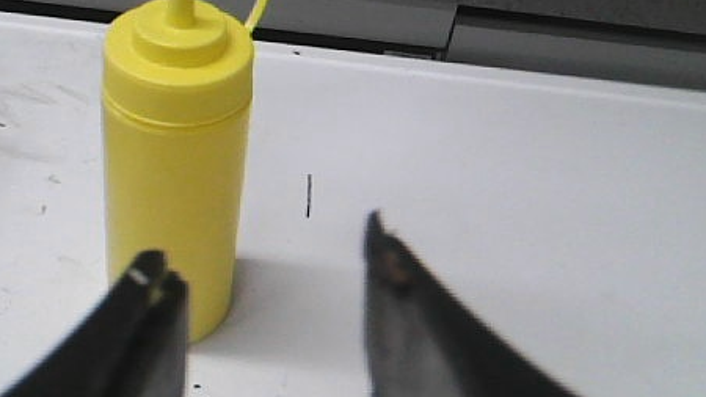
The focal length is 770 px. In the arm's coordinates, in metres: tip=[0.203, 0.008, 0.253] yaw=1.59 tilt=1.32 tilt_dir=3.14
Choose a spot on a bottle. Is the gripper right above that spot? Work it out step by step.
Bottle: pixel (179, 57)
Spot straight below the gripper: below the picture
Error right in the picture ≈ -0.030 m
Error up in the picture ≈ 0.168 m
Picture right, in the arm's axes = (cos(yaw), sin(yaw)) = (cos(1.59), sin(1.59)) = (-0.019, 1.000)
Picture up, in the arm's axes = (-sin(yaw), cos(yaw)) = (-1.000, -0.019)
Move = error right * picture right + error up * picture up = -0.030 * (-0.019, 1.000) + 0.168 * (-1.000, -0.019) = (-0.167, -0.033) m
Goal = tip + move = (0.203, 0.008) + (-0.167, -0.033) = (0.036, -0.025) m
Length of the move = sqrt((-0.167)^2 + (-0.033)^2) = 0.170 m
Lined up (within 0.02 m)? 0.170 >= 0.02, so no
